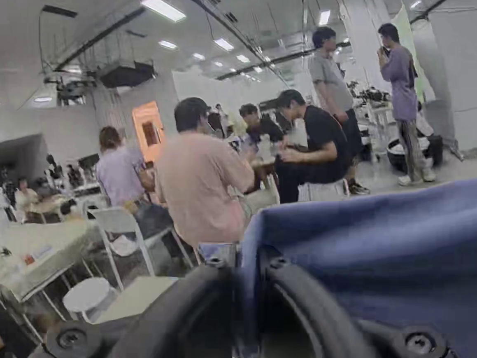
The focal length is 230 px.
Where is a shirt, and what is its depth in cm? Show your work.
Pixel: (196, 167)
Edges: (155, 181), (235, 198)
Size in the image = √((235 - 155)² + (198 - 181)²) = 82 px
Physical size ≈ 48.0 cm
Distance from the camera = focal length · physical size / size in the image = 230 · 48.0 / 82 = 134.6 cm
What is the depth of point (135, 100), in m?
6.83
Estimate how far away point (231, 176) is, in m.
1.30
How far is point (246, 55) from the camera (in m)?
7.85
